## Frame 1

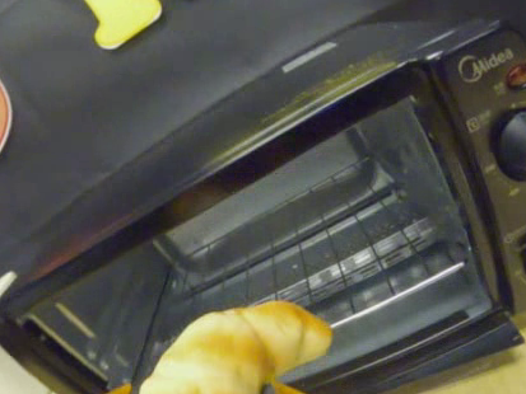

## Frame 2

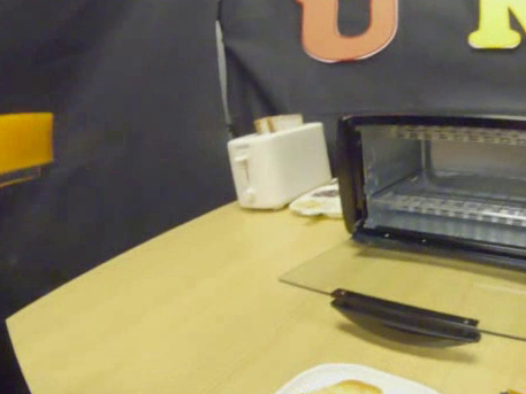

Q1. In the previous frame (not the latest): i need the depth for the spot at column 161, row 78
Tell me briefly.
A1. Somewhere near 55.6 cm.

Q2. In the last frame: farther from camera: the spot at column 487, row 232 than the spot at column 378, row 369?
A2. yep

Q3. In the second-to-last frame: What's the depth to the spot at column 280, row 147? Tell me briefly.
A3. Looks like 17.4 cm.

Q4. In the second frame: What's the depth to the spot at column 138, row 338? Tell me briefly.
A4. 41.0 cm.

